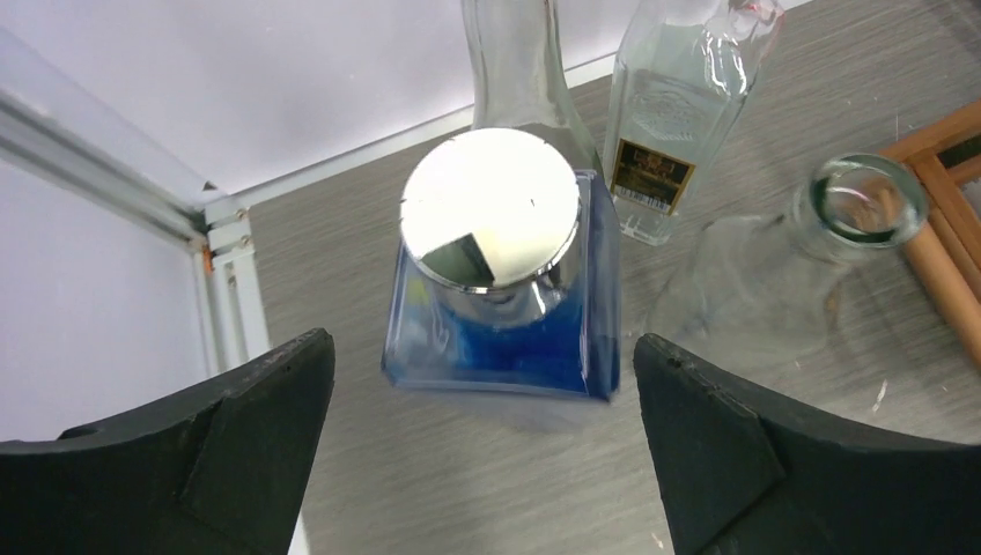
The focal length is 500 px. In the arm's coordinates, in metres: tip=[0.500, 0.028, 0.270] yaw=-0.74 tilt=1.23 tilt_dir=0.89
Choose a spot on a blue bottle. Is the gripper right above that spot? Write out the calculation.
Blue bottle: pixel (508, 347)
Going straight down, the gripper lands at: (482, 340)
Error right in the picture ≈ 0.008 m
Error up in the picture ≈ -0.002 m
Picture right, in the arm's axes = (cos(yaw), sin(yaw)) = (cos(-0.74), sin(-0.74)) = (0.738, -0.674)
Picture up, in the arm's axes = (-sin(yaw), cos(yaw)) = (0.674, 0.738)
Move = error right × picture right + error up × picture up = 0.008 × (0.738, -0.674) + (-0.002) × (0.674, 0.738) = (0.005, -0.007) m
New position = tip + move = (0.500, 0.028) + (0.005, -0.007) = (0.505, 0.021) m
Length of the move = √(0.005² + (-0.007)²) = 0.009 m
Lined up (within 0.02 m)? 0.009 < 0.02, so yes
